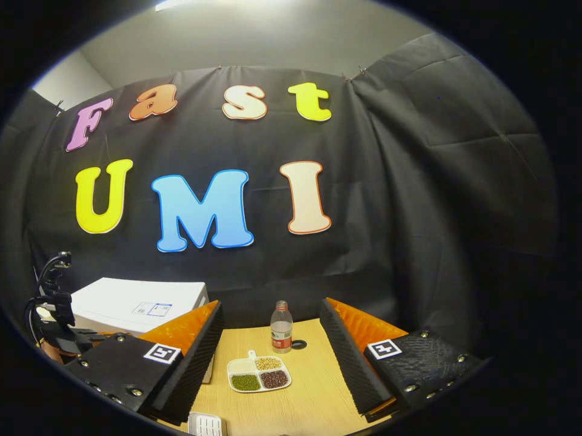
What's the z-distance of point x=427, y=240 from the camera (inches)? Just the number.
23.4
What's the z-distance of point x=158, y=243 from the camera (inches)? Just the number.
21.5
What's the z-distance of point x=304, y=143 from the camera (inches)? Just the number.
28.3
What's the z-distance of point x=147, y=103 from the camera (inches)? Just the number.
20.1
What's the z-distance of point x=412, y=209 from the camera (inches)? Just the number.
25.5
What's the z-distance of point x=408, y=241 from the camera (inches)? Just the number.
25.8
